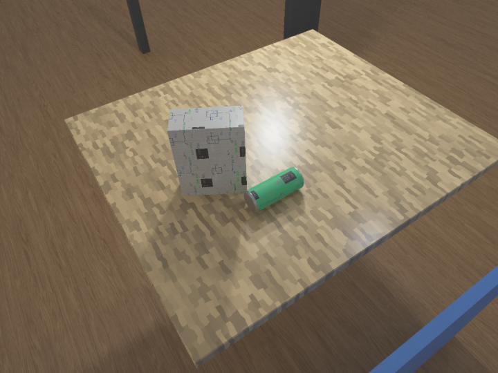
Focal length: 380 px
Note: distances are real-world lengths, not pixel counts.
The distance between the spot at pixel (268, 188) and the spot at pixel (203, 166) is 0.148 m.
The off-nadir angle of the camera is 41°.
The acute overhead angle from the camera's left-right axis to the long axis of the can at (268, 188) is 34°.
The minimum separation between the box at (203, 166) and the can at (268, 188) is 0.019 m.
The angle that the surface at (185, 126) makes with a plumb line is 88°.
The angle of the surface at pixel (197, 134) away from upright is 0°.
